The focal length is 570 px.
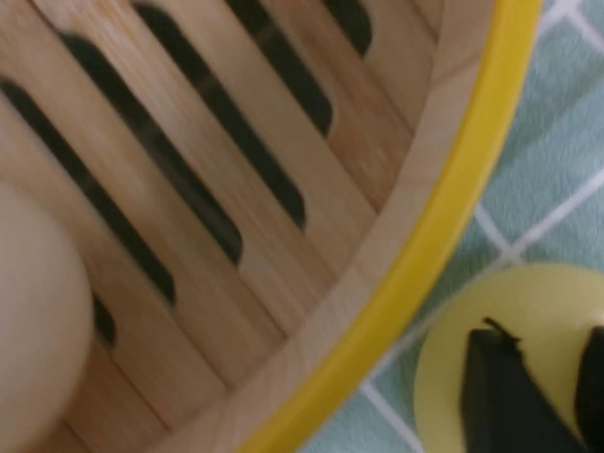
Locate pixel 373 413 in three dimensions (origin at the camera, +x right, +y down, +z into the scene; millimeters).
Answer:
(17, 44, 133)

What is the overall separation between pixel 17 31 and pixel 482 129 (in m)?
0.08

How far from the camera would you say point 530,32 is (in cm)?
7.1

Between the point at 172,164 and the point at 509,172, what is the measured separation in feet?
0.25

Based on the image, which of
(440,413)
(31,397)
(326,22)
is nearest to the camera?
(31,397)

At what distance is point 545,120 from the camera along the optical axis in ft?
0.43

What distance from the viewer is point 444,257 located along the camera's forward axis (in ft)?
0.24

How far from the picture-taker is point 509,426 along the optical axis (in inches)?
3.30

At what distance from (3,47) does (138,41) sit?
24mm

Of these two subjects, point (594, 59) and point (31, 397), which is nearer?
point (31, 397)

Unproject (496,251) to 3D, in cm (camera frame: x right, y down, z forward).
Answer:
(4.5, 0.6, 13.2)

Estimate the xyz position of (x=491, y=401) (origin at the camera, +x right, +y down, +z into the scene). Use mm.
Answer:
(30, 28, 90)

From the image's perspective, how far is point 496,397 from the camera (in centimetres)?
9.0

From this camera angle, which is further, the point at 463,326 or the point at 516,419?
the point at 463,326

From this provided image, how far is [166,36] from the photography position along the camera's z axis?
10.3 cm

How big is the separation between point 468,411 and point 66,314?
0.235 feet

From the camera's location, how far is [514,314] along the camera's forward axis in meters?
0.12

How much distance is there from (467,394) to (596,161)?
2.58 inches

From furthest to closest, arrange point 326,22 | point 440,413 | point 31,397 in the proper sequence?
point 440,413 > point 326,22 > point 31,397

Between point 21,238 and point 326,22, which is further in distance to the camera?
point 326,22

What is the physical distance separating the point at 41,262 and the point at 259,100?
0.05 meters

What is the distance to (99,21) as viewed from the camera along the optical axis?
10.1 cm

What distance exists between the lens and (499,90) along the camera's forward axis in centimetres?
7.1
